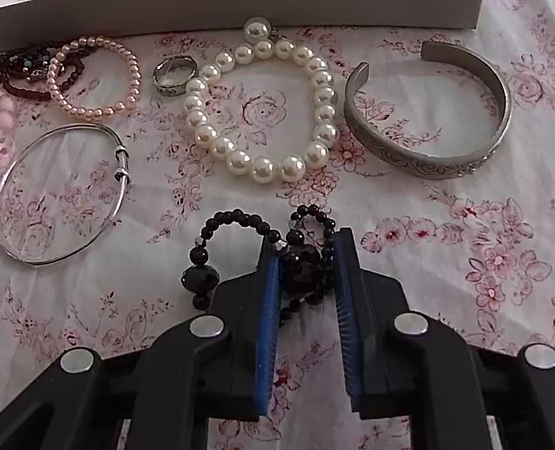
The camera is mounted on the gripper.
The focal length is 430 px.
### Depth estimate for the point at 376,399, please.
The depth of the point at 376,399 is 67 mm.

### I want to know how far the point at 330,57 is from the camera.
From the viewpoint of this photo, the point at 330,57 is 176 mm away.

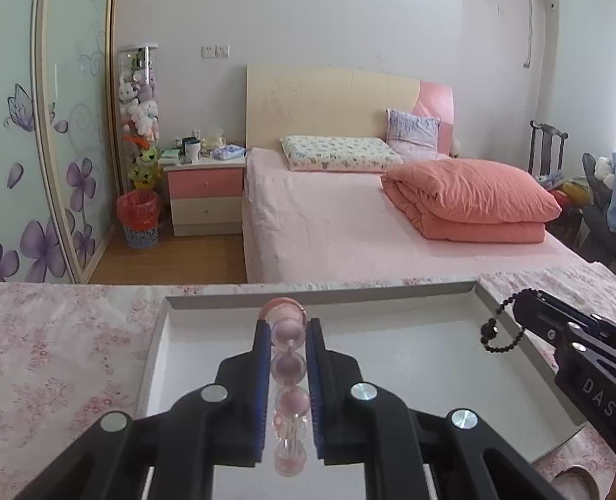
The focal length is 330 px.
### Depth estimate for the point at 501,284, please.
The depth of the point at 501,284 is 394 mm.

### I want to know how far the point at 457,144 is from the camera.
From the viewpoint of this photo, the point at 457,144 is 2289 mm away.

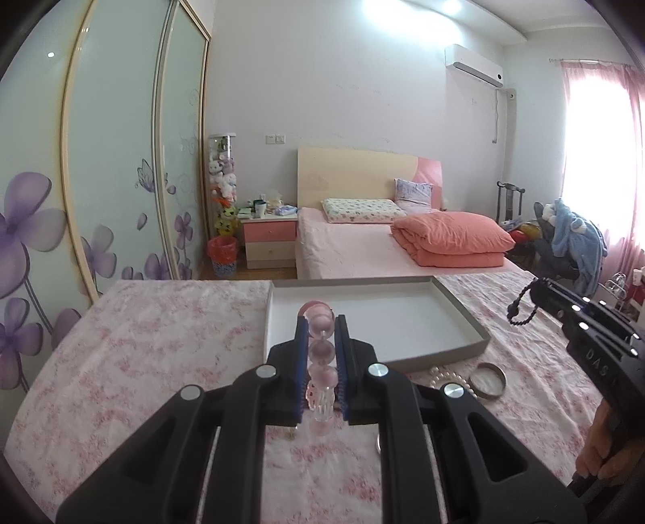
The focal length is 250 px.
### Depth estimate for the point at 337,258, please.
The depth of the point at 337,258 is 1344 mm.

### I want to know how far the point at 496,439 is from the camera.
From the viewpoint of this photo, the point at 496,439 is 42 mm away.

